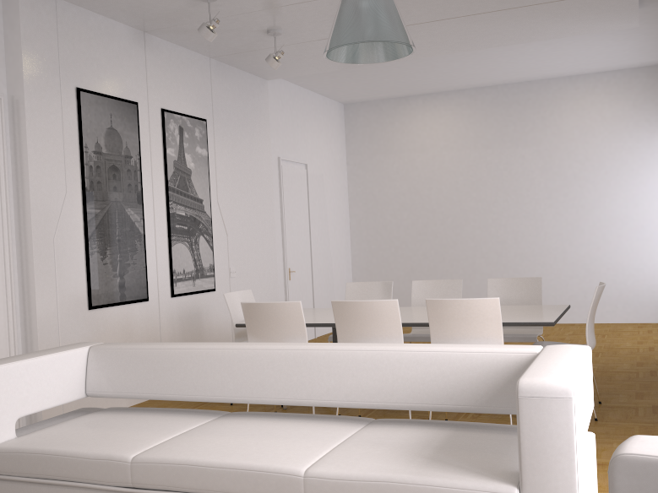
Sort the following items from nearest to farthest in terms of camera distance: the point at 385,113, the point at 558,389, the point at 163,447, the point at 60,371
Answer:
1. the point at 558,389
2. the point at 163,447
3. the point at 60,371
4. the point at 385,113

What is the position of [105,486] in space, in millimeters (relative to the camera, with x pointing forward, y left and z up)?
(2986, 895, -961)

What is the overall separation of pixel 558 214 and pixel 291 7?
19.1 feet

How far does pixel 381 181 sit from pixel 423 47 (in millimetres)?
3923

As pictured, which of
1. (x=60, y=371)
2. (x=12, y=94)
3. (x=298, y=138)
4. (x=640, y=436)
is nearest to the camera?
(x=640, y=436)

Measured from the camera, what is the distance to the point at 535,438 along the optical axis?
2.34 metres

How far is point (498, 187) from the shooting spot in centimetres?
1099

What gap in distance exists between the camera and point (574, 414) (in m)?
2.30

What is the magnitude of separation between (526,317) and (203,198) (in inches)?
146

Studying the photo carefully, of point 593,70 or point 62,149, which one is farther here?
point 593,70

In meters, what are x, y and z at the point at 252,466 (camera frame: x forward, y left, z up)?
(2.73, 0.28, -0.81)

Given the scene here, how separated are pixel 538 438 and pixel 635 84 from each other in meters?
9.10

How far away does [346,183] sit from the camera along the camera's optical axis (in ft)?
38.9

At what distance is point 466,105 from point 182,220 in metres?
5.53

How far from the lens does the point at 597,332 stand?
9597 millimetres

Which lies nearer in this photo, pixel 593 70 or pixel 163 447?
pixel 163 447

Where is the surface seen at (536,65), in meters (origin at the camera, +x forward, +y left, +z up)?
(9.80, -2.72, 2.37)

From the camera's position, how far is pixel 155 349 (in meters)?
3.68

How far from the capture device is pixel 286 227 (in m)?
9.73

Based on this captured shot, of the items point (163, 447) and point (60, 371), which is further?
point (60, 371)

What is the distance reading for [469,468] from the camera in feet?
8.40

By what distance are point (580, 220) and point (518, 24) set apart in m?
4.18

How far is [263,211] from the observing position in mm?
8863
